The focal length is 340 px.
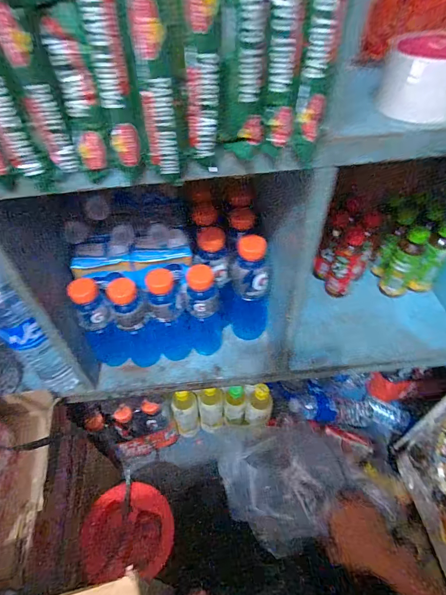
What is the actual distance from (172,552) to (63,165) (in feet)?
1.908

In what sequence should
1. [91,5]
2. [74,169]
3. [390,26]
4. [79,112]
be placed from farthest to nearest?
[390,26]
[74,169]
[79,112]
[91,5]

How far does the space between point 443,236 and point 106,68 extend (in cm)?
62.3

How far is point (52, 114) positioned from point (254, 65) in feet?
0.493

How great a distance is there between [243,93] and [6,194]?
22.1cm

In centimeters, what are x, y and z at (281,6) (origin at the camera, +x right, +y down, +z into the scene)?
(3.7, -18.6, 23.7)

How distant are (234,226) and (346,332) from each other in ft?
1.003

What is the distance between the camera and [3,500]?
465 mm

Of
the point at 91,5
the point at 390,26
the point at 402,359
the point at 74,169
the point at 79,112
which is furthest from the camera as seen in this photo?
the point at 402,359

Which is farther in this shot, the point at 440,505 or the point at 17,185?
the point at 440,505

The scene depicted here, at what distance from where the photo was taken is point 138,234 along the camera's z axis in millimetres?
530

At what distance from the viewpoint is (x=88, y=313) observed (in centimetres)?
51.5

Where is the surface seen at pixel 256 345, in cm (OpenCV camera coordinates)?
(6.1, 9.2, 64.9)

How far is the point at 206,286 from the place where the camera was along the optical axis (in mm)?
520

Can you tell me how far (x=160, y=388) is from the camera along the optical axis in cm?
59.6

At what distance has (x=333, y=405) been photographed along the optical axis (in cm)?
82.3

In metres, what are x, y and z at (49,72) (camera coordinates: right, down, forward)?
(-0.118, -0.151, 0.237)

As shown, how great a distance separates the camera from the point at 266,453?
60.4cm

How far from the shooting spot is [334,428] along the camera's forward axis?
0.815 metres

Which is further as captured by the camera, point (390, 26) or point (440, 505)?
point (440, 505)

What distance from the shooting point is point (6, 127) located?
0.262 metres

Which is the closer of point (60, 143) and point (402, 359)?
point (60, 143)

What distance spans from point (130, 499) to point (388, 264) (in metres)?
0.657
